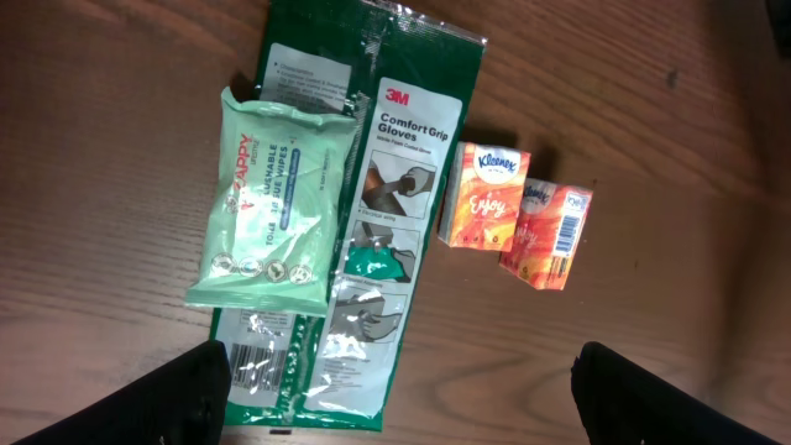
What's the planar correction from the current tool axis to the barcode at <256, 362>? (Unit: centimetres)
Left by 9.7 cm, then down by 13.3 cm.
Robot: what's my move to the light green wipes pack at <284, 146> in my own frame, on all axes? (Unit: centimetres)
Left by 6.4 cm, then up by 1.2 cm, then forward by 15.1 cm.
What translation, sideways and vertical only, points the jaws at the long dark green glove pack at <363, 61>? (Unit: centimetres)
Left by 2.2 cm, then up by 5.3 cm.
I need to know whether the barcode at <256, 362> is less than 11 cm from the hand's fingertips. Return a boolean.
False
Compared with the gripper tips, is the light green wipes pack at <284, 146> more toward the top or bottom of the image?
Top.
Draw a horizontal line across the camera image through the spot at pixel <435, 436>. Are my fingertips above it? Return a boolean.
True.
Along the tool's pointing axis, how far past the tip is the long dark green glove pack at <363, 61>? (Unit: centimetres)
~19.8 cm.
